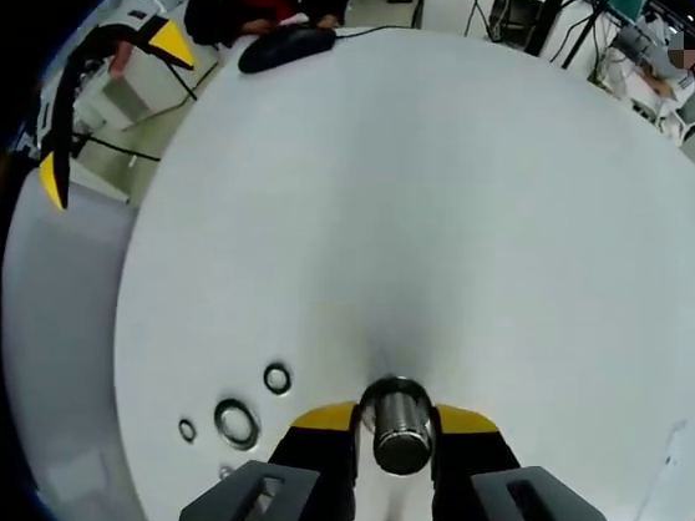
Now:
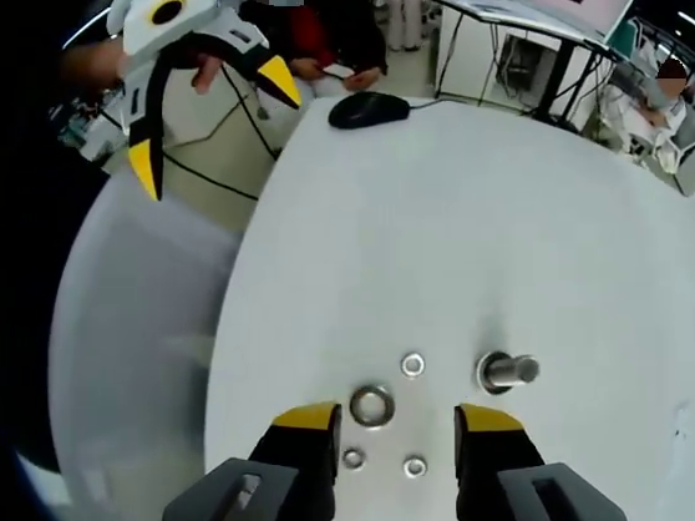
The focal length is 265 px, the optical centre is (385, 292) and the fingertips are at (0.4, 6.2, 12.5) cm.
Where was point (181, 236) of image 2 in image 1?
[88, 226]
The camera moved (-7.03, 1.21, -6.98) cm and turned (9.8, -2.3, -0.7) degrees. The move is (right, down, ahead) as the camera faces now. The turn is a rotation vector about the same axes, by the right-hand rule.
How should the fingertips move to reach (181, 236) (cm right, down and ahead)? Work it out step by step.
Same point in image 1: (88, 226)
Lens distortion: too large to triangulate
Depth ≈ 20.8 cm
Right of the camera ≈ -20.9 cm
Down from the camera ≈ -5.8 cm
From the fingertips = (right, down, depth) - fingertips = (-20.9, -5.8, 20.8) - (0.4, 6.2, 12.5) = (-21.3, -12.0, 8.3) cm
If I closed now, would that point be between the fingertips? no
